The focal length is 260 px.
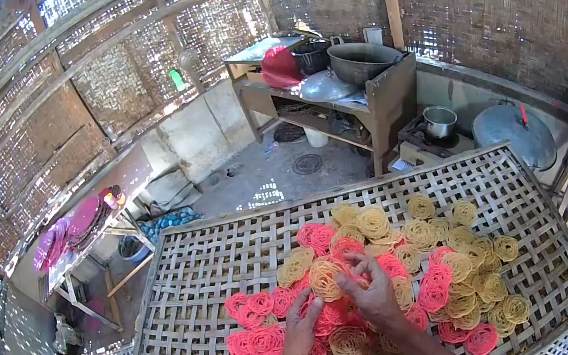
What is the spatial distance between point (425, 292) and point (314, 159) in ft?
5.780

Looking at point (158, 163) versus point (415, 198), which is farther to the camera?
point (158, 163)

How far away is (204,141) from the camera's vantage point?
224.2 centimetres

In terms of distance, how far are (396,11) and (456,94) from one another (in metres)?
0.624

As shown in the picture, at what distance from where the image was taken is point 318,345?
41.5 cm

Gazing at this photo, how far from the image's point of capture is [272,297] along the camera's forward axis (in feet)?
1.737

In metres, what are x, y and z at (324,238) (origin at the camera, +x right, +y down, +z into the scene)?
(0.093, 0.142, 0.593)

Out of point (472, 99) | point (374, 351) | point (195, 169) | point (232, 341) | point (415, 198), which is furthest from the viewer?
point (195, 169)

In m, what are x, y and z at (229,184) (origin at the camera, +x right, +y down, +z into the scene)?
(-0.482, 0.065, 2.253)

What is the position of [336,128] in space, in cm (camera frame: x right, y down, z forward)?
(33.8, -31.9, 163.9)

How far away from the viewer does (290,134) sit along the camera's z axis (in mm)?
2392

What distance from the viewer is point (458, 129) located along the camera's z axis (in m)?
1.113

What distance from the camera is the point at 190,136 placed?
85.46 inches

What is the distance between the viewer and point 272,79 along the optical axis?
165.3 cm

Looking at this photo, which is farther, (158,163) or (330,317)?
(158,163)

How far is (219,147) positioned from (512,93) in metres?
2.320

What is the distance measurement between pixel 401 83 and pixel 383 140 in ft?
1.122

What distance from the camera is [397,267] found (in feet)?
1.508

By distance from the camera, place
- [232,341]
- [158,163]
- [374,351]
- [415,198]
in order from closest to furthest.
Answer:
[374,351], [232,341], [415,198], [158,163]

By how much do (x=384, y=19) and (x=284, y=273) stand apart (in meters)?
1.604

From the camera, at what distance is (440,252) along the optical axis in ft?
1.545

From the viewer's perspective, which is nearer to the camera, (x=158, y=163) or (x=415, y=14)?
(x=415, y=14)

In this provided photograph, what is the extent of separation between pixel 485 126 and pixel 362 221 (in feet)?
2.505
